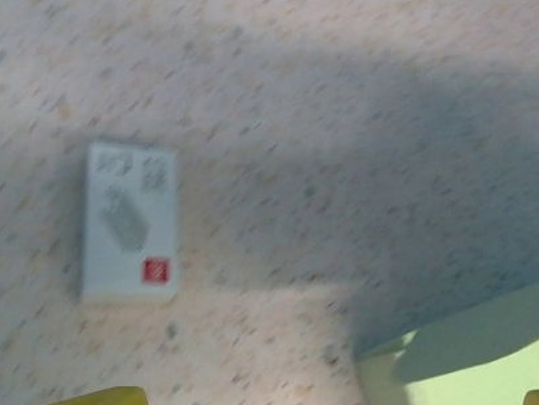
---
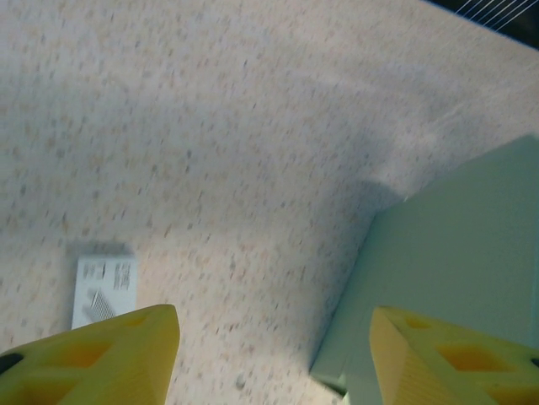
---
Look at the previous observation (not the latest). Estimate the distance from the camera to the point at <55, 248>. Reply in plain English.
Somewhere near 187 millimeters.
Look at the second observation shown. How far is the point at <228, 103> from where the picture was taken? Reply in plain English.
About 260 millimeters.
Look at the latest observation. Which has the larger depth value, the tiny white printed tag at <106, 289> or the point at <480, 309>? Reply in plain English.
The tiny white printed tag at <106, 289> sits farther back.
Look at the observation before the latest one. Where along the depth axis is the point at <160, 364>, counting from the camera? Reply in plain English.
Depth: 184 millimeters.
